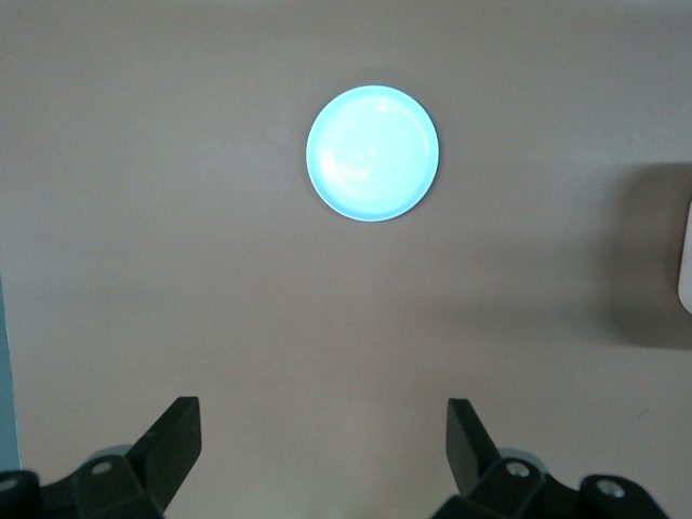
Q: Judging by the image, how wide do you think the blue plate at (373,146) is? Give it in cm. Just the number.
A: 18.6
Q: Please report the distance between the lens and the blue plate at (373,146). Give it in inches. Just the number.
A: 23.5
